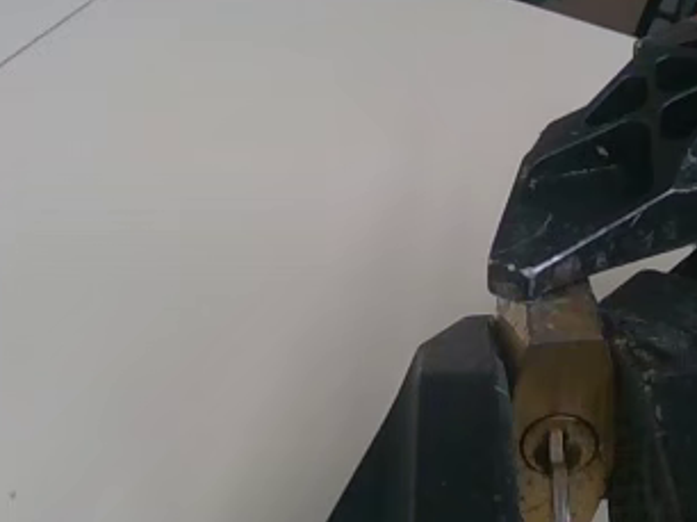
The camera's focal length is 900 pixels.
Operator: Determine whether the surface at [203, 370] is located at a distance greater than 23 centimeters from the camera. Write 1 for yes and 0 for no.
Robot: 1
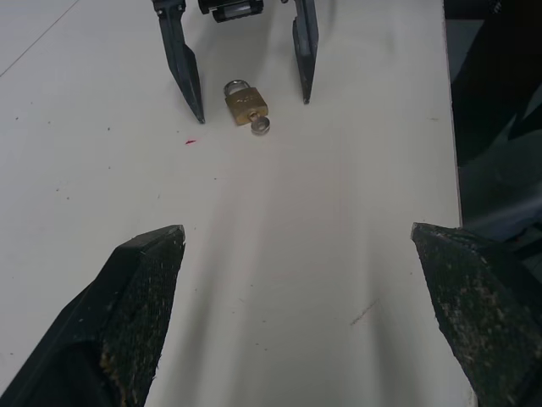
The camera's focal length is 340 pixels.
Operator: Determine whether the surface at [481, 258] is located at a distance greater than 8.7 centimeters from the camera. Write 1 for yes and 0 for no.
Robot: 0
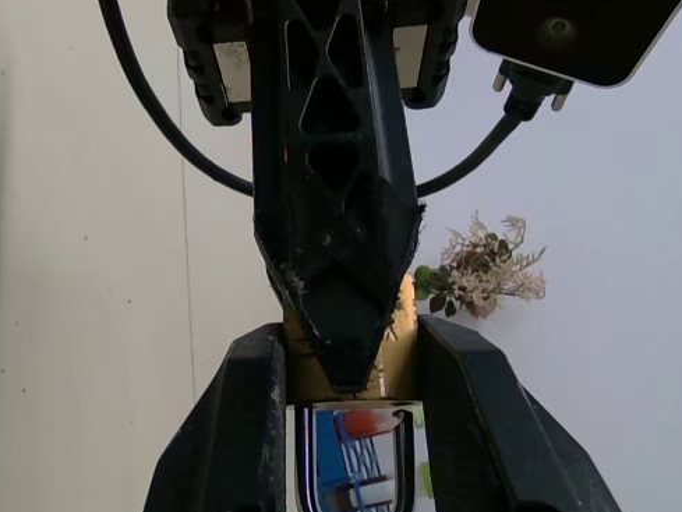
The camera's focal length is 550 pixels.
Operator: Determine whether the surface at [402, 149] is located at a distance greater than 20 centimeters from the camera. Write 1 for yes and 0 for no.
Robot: 0
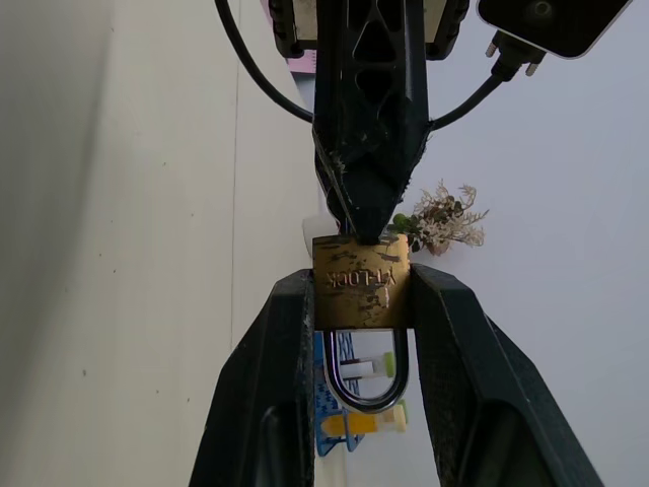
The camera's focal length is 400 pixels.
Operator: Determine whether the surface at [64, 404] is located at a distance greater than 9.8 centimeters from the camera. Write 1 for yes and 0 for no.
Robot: 1
